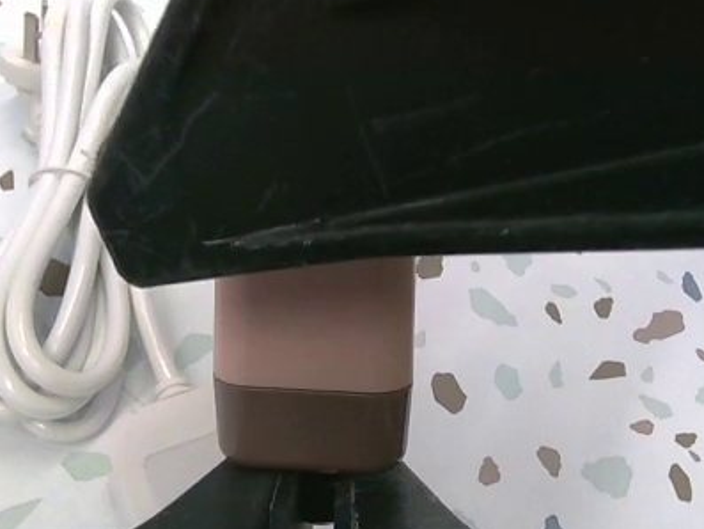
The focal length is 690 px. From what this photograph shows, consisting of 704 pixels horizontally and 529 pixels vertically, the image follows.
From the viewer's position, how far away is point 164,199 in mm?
69

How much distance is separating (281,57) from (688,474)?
24.5 cm

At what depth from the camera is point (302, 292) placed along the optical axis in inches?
3.54

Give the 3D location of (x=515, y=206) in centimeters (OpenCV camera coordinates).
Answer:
(1.5, -0.5, 6.2)

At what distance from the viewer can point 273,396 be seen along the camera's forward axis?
9.2 cm

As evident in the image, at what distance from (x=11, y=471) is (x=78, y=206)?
8.2cm

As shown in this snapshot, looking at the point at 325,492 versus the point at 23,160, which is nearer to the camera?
the point at 325,492

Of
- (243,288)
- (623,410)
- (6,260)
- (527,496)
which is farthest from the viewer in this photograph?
(623,410)

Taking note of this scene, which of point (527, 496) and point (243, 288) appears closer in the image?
point (243, 288)

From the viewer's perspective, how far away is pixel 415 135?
0.205 feet

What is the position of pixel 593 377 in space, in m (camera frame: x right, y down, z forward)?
(0.093, 0.044, 0.263)

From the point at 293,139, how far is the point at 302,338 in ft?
0.111

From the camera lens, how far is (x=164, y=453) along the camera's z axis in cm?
17.7

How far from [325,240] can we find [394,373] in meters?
0.031

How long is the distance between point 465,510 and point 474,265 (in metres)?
0.103

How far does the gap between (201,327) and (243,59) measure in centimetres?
18.4

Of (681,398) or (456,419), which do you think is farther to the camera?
(681,398)

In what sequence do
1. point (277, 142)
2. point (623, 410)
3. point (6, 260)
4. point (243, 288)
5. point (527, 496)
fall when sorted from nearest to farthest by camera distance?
point (277, 142)
point (243, 288)
point (6, 260)
point (527, 496)
point (623, 410)

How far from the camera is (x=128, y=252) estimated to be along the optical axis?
7.3 centimetres

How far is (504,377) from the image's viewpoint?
25.4 cm

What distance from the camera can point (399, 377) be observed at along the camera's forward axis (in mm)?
93

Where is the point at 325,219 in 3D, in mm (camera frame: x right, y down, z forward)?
(-3, -4, 68)

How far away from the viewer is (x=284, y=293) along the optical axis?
90mm
